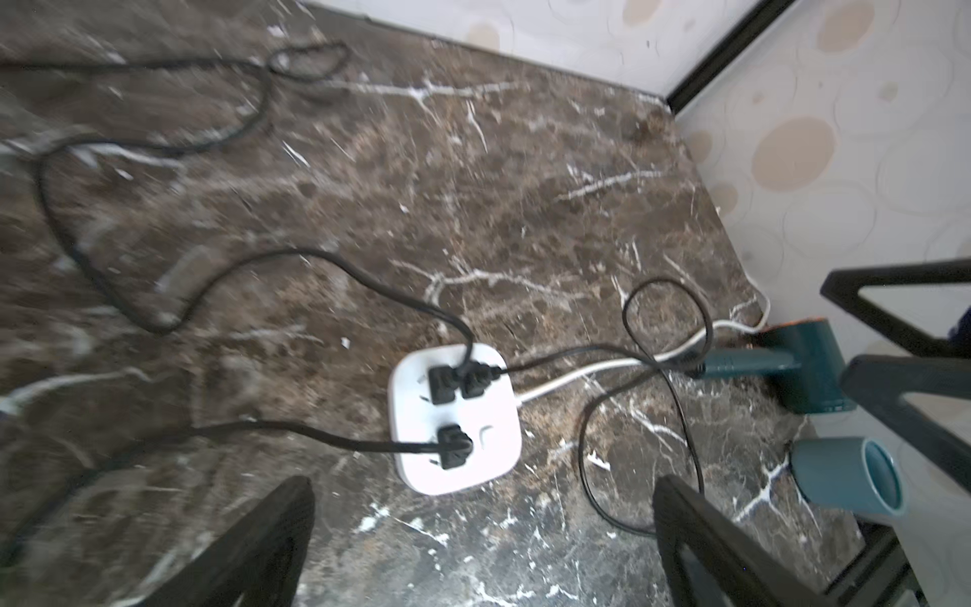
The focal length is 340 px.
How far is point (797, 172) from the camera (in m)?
0.534
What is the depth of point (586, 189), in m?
0.459
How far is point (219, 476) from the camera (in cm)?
21.7
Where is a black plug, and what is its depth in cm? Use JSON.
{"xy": [450, 433], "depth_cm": 24.7}
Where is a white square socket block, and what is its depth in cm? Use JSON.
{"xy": [487, 416], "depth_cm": 26.9}
